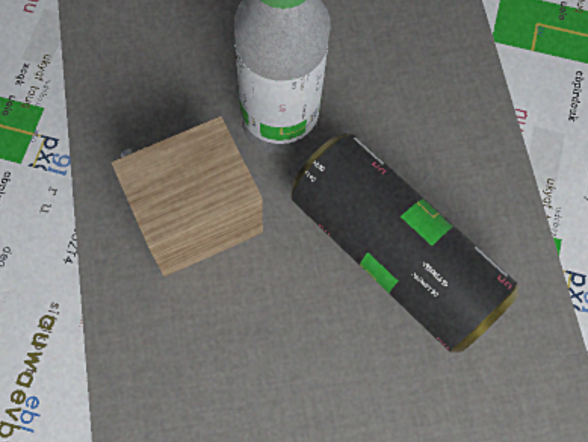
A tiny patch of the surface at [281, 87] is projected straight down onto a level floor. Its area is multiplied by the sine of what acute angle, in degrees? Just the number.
0
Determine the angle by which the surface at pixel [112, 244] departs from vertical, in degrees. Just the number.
90
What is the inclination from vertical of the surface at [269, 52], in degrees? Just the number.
22
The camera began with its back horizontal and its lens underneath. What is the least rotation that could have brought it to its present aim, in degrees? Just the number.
20
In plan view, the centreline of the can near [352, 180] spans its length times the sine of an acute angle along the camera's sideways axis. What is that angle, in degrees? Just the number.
49
